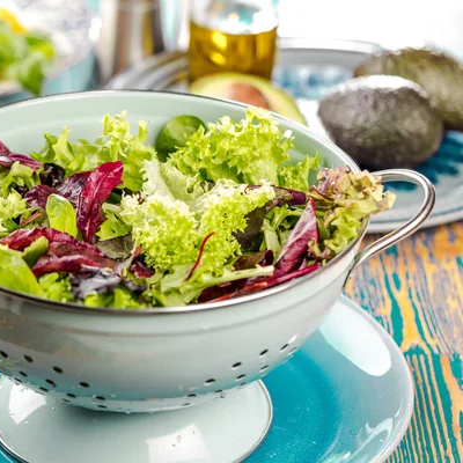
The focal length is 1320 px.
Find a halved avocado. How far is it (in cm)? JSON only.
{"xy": [248, 93], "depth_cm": 92.8}
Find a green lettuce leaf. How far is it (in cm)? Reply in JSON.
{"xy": [101, 151], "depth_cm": 68.8}
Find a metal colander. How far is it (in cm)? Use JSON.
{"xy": [118, 337], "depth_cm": 55.7}
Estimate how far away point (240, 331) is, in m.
0.56
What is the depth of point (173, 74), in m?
1.02
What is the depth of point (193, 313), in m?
0.55
